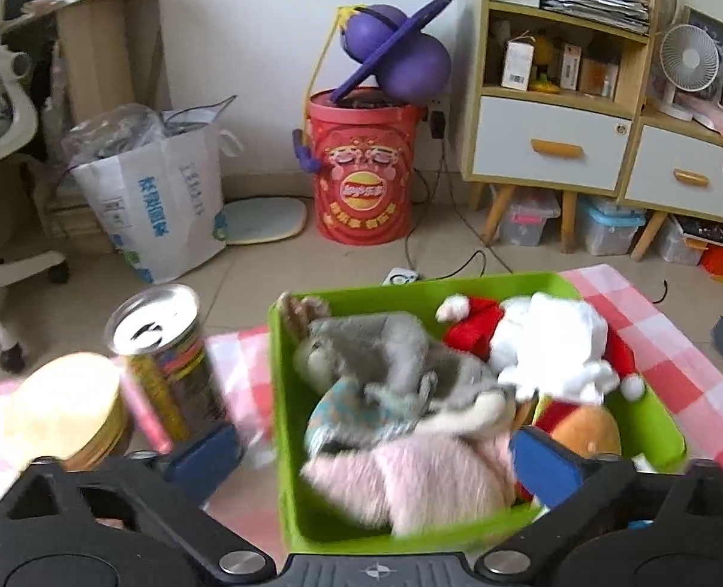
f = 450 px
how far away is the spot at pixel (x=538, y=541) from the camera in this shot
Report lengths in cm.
6.1

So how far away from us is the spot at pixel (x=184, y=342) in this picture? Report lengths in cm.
22.3

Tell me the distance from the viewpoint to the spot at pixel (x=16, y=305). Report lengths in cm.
94.6

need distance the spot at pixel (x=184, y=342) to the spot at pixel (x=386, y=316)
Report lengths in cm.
15.5

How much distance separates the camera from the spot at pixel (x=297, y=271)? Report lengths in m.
1.036

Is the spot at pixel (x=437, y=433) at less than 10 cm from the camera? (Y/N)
N

